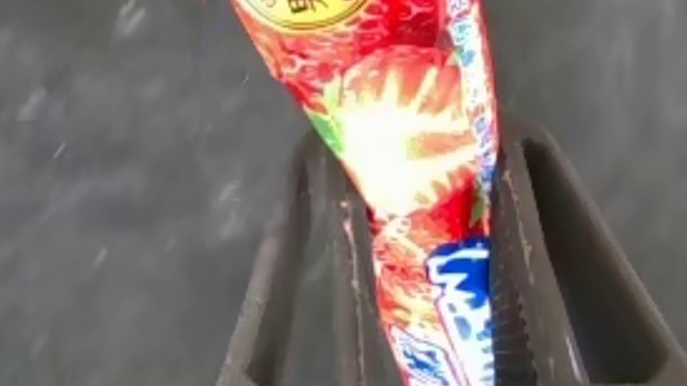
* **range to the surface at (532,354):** 0.08 meters
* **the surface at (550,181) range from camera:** 0.10 meters
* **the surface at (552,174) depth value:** 0.10 meters
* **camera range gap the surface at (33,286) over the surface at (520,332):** 0.08 meters
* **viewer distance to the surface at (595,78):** 0.19 meters
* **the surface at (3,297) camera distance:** 0.16 meters
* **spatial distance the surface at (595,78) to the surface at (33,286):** 0.13 meters
